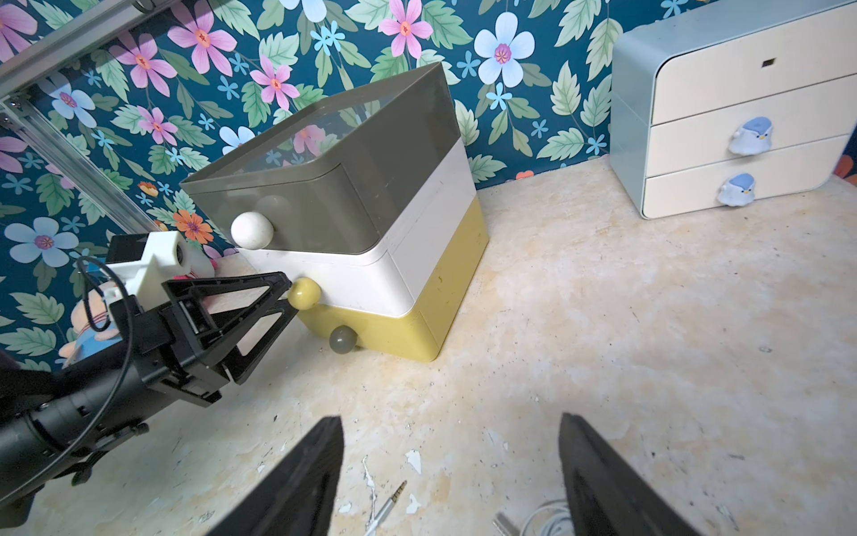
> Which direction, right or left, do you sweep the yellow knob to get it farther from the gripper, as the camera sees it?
left
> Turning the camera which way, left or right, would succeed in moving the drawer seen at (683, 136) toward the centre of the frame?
right
